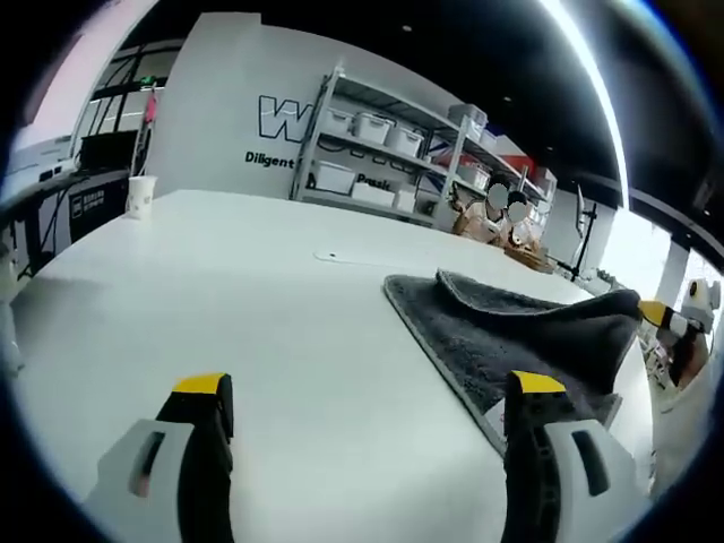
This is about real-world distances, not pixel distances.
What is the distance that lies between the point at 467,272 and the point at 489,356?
397 millimetres

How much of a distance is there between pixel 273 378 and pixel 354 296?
6.37 inches

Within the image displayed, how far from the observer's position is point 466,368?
192 mm

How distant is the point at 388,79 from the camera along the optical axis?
2.22m

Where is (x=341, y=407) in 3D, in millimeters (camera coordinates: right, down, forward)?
(-17, 89, 138)

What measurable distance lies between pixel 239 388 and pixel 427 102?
3483 millimetres

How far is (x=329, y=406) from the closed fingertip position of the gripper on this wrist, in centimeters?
4.4

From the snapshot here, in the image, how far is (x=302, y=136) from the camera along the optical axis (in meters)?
2.20

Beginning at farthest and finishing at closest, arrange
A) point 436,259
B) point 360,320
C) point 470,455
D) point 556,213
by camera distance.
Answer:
point 556,213 > point 436,259 > point 360,320 > point 470,455

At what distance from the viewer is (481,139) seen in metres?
2.48

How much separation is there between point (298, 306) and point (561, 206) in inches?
251.17

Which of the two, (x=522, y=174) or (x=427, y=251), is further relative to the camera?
(x=522, y=174)

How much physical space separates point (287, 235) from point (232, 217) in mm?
164

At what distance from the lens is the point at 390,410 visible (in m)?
0.15

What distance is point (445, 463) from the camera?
4.23 inches

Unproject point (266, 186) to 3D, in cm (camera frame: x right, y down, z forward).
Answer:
(-106.5, -91.6, 227.9)

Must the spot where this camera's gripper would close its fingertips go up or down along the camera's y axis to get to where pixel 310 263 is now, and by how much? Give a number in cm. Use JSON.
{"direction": "up", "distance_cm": 6.4}

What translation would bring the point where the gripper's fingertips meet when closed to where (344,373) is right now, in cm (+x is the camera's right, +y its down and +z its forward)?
(-1.4, 2.6, 4.5)

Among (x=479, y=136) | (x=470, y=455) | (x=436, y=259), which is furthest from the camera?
(x=479, y=136)

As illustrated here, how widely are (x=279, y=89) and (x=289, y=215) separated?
7.312 ft

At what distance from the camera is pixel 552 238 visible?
14.198 ft

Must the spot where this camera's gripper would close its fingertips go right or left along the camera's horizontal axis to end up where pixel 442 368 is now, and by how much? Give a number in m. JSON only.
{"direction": "right", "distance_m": 0.071}

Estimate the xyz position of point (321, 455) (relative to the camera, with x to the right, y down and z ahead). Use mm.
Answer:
(-24, 100, 101)

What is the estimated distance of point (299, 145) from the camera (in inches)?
87.73

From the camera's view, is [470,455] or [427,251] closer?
[470,455]

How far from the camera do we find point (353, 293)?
11.77 inches
